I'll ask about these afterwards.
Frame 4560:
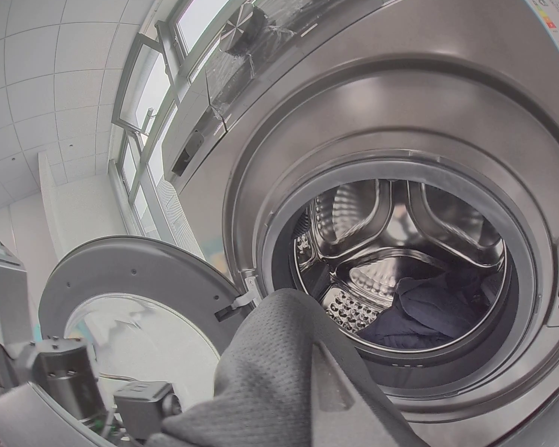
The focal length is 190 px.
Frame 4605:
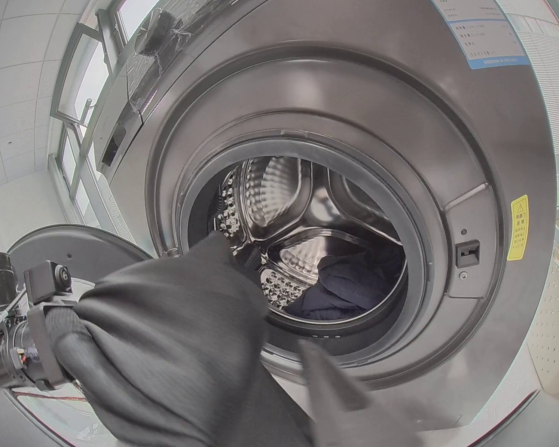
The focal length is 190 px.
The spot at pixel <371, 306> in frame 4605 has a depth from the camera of 314 mm.
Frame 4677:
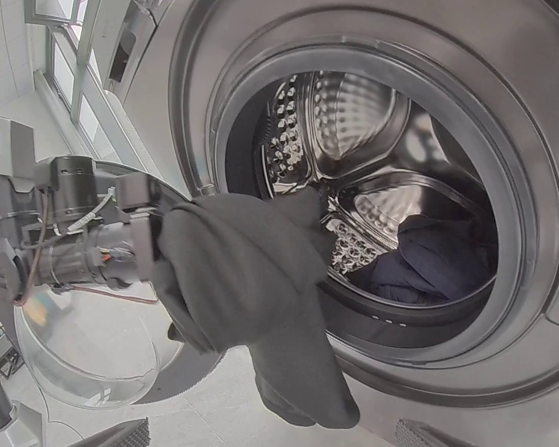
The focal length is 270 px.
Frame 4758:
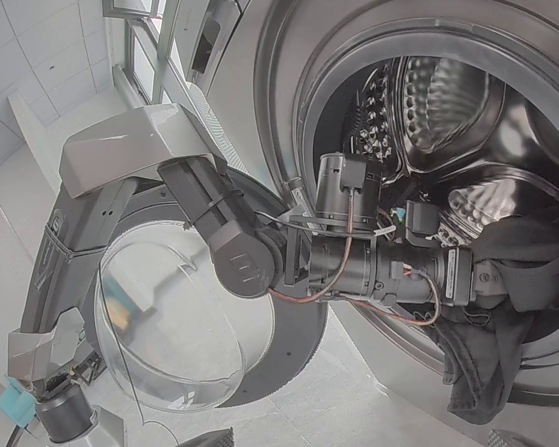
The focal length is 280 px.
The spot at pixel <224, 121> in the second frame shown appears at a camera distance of 174 mm.
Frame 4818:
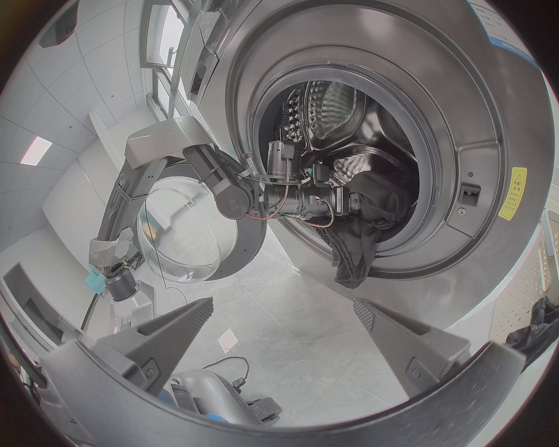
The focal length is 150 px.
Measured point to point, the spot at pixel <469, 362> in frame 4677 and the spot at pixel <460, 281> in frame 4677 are 135 mm apart.
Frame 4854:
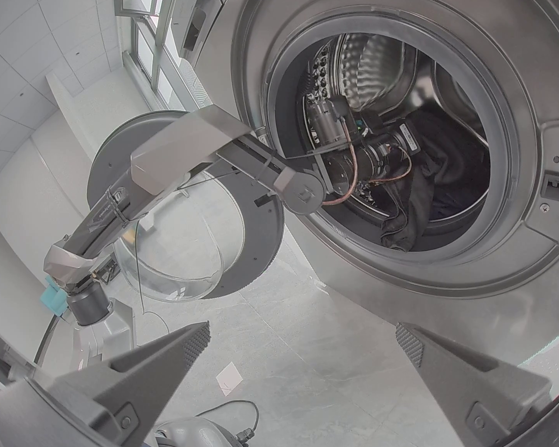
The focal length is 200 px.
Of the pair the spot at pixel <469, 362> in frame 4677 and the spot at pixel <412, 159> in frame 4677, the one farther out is the spot at pixel <412, 159> in frame 4677.
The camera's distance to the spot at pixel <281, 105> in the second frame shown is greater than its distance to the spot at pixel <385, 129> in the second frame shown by 24 mm.
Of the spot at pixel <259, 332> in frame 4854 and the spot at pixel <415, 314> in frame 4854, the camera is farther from the spot at pixel <259, 332> in frame 4854.
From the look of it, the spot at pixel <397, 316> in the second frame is 194 mm from the camera.
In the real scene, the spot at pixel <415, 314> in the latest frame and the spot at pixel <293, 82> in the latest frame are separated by 467 mm, point to point.
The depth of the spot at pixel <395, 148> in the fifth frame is 316 mm.
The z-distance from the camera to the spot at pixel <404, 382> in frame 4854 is 326 mm.
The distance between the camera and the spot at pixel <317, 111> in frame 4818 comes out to 414 mm.
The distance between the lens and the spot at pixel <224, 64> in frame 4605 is 140 mm.
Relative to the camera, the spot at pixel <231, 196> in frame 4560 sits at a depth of 250 mm.
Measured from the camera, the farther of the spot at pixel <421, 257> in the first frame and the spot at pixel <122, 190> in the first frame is the spot at pixel <122, 190> in the first frame.
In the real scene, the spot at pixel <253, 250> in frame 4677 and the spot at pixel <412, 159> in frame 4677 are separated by 370 mm, point to point.
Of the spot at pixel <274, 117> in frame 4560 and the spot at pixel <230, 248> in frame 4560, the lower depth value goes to the spot at pixel <274, 117> in frame 4560.
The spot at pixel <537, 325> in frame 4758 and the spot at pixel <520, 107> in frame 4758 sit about 300 mm from each other.
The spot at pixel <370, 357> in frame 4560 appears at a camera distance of 259 mm.
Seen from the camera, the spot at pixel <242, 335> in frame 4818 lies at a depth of 533 mm.
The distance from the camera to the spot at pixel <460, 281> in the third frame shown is 299 mm.
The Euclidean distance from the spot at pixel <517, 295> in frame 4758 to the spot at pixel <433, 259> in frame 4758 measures 79 mm.
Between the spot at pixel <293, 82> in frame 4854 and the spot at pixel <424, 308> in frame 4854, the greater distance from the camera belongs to the spot at pixel <424, 308> in frame 4854.
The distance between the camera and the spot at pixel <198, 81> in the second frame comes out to 154 mm.
